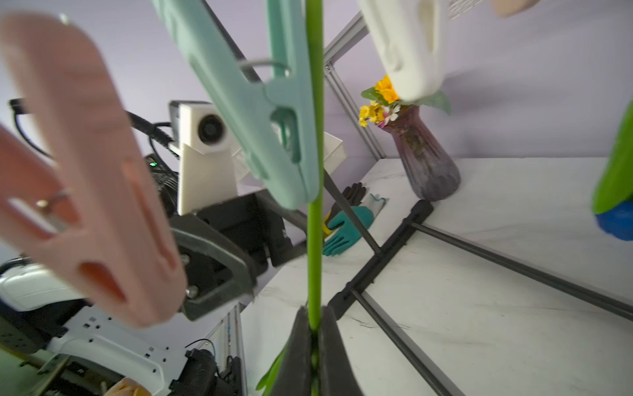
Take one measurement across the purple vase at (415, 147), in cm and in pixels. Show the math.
Real span ≈ 20.3 cm
Opposite edges: (397, 118), (446, 197)
Apparent span = √((446 - 397)² + (197 - 118)²) = 93 px
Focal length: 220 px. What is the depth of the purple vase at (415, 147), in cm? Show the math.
Distance = focal length · real span / apparent span = 220 · 20.3 / 93 = 48.0 cm
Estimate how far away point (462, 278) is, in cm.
35.5
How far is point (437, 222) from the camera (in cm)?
46.6
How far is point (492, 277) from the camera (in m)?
0.331
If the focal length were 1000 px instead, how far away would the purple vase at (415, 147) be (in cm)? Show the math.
Distance = focal length · real span / apparent span = 1000 · 20.3 / 93 = 218.3 cm
